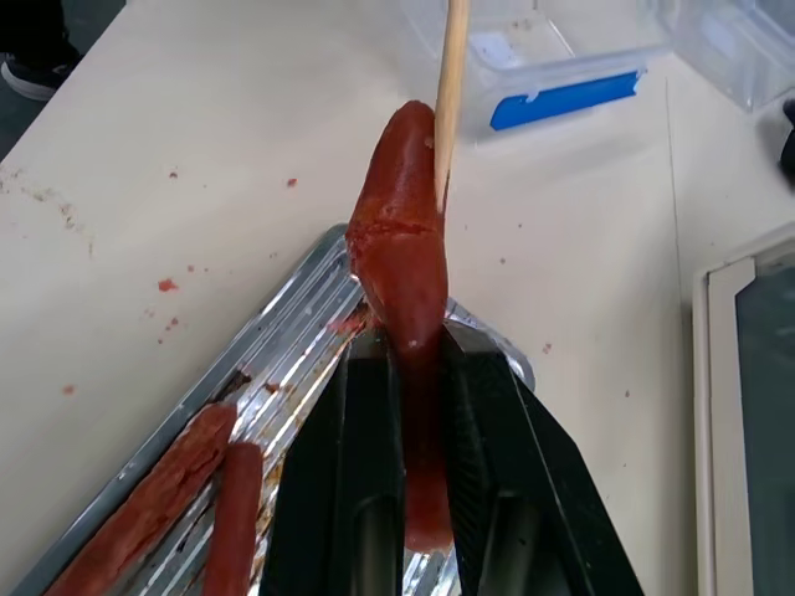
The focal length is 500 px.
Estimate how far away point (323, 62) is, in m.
0.307
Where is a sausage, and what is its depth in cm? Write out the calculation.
Position in the image: (401, 267)
Endpoints: (388, 123), (413, 550)
Size in pixels = √((413 − 388)² + (550 − 123)²) = 428 px
Real size ≈ 7.9 cm
Distance = focal length × real size ÷ size in pixels = 500 × 7.9 ÷ 428 = 9.2 cm
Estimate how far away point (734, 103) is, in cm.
49.7
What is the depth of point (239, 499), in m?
0.187
